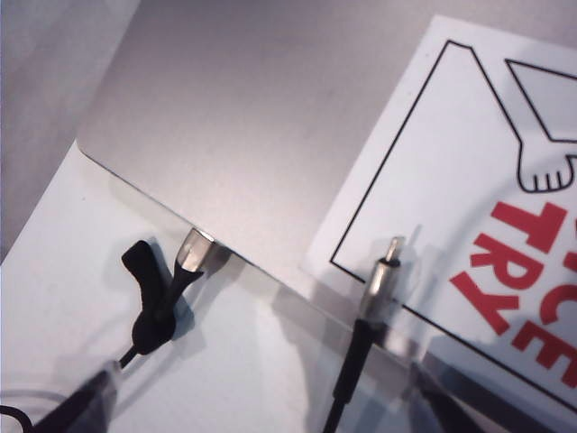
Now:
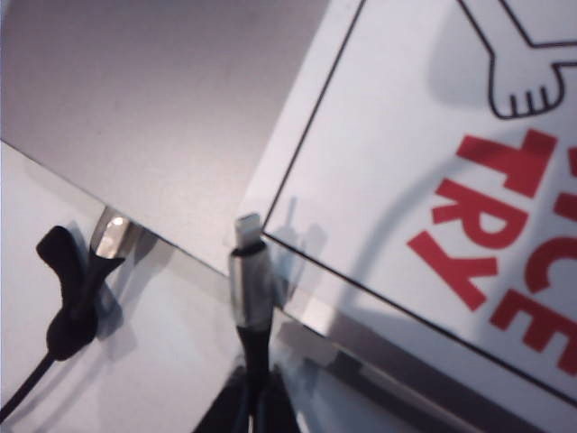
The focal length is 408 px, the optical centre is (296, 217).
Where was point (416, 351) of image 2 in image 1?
[453, 363]
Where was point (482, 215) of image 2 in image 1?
[509, 263]
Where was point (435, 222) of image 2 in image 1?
[472, 265]
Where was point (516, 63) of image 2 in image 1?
[539, 152]
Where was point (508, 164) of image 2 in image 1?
[530, 227]
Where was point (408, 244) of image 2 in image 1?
[451, 280]
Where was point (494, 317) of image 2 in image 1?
[515, 340]
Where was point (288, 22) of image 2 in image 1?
[361, 100]
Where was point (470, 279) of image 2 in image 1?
[497, 311]
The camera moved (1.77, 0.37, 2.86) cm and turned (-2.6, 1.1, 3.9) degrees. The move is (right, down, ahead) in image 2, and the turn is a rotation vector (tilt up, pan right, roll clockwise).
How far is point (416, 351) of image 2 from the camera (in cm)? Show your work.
Match in image 1: (453, 363)
Lens distortion: small
Corrected for the turn = (453, 363) rotated by (2.6, -1.1, -3.9) degrees = (451, 331)
Disparity in x = 451 − 416 = 35 px
Pixels from centre = 451 − 296 = 155 px
Depth = (focal length × move right − pixels from centre × move ahead) / disparity = (408 × 1.77 − 155 × 2.86) / 35 = (722.16 − 443.3) / 35 = 278.86 / 35 = 8.0 cm
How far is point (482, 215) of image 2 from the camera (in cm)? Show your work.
Match in image 1: (509, 263)
Lens distortion: small
Corrected for the turn = (509, 263) rotated by (2.6, -1.1, -3.9) degrees = (500, 230)
Disparity in x = 500 − 482 = 18 px
Pixels from centre = 500 − 296 = 204 px
Depth = (focal length × move right − pixels from centre × move ahead) / disparity = (408 × 1.77 − 204 × 2.86) / 18 = (722.16 − 583.44) / 18 = 138.72 / 18 = 7.7 cm
